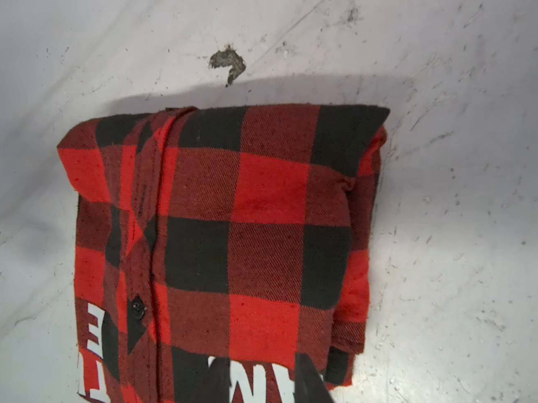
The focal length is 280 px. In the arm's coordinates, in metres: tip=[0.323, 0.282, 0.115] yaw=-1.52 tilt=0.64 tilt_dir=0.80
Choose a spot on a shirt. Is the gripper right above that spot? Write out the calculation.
Shirt: at (222, 236)
Spot straight below the gripper: (306, 313)
Offset right in the picture: about -0.048 m
Offset up in the picture: about 0.036 m
Picture right, in the arm's axes = (cos(yaw), sin(yaw)) = (cos(-1.52), sin(-1.52)) = (0.051, -0.999)
Picture up, in the arm's axes = (-sin(yaw), cos(yaw)) = (0.999, 0.051)
Move = offset right * picture right + offset up * picture up = -0.048 * (0.051, -0.999) + 0.036 * (0.999, 0.051) = (0.034, 0.050) m
Goal = tip + move = (0.323, 0.282) + (0.034, 0.050) = (0.357, 0.332) m
Length of the move = sqrt(0.034^2 + 0.050^2) = 0.060 m
Lined up (within 0.02 m)? 0.060 >= 0.02, so no
